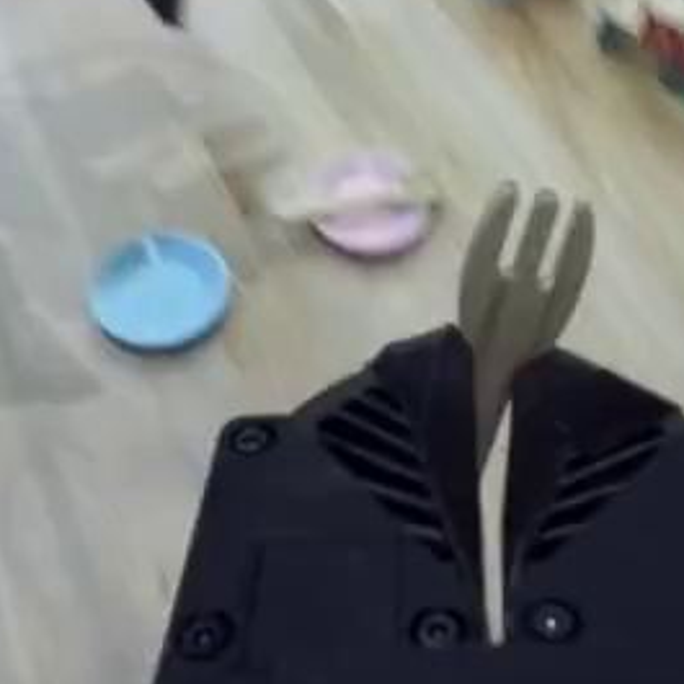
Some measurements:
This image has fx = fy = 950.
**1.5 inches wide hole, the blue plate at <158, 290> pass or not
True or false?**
False

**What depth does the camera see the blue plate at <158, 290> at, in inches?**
About 21.7 inches from the camera.

